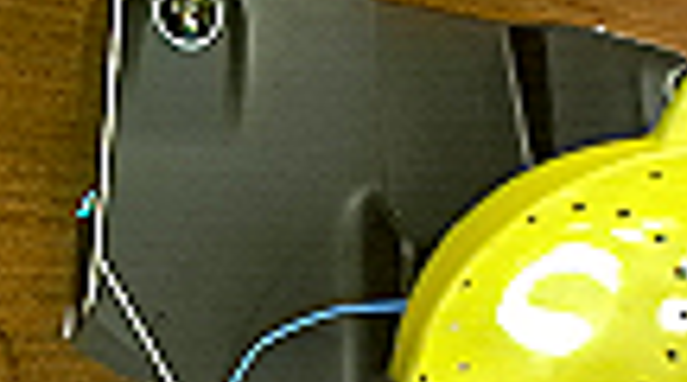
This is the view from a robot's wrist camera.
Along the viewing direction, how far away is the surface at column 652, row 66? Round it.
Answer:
Approximately 66 centimetres
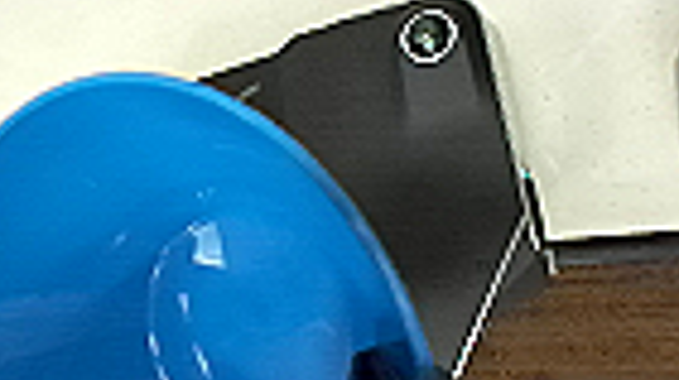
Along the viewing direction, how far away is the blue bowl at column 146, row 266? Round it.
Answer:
Approximately 19 centimetres
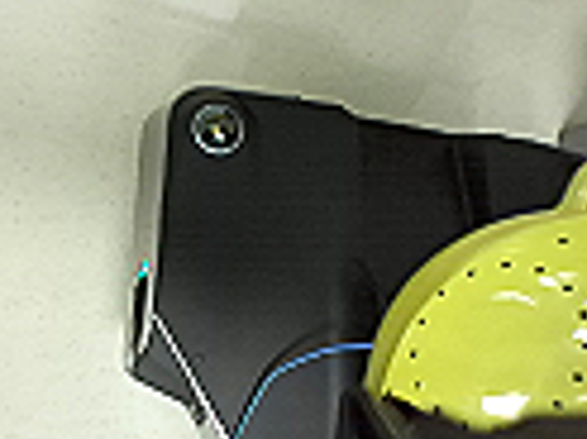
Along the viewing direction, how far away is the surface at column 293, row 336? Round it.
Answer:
Approximately 44 centimetres
